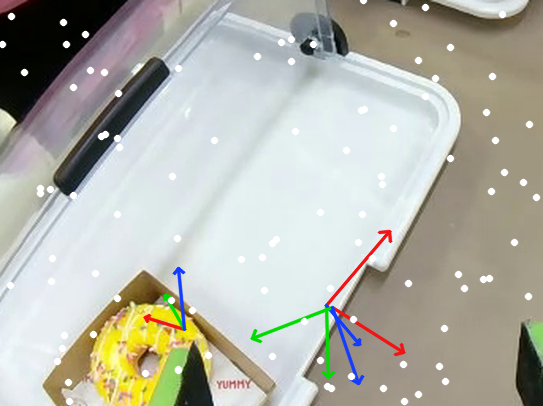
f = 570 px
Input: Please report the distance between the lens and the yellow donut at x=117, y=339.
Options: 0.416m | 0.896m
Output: 0.416m
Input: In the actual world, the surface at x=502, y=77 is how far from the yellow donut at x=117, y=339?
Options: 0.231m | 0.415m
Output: 0.415m
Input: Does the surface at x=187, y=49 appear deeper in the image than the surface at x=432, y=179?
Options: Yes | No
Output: No
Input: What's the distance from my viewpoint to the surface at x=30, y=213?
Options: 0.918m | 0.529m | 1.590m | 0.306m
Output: 0.306m
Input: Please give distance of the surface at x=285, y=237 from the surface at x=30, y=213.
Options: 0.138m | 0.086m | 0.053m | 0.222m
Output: 0.222m
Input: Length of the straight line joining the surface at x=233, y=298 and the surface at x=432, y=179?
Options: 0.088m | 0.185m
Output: 0.185m
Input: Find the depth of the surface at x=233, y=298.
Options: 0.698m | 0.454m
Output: 0.454m
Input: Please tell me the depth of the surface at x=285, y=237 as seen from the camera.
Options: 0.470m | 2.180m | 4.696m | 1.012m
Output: 0.470m
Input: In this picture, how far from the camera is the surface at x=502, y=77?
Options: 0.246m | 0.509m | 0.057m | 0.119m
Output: 0.509m
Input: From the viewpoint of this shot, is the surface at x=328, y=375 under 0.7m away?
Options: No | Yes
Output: Yes
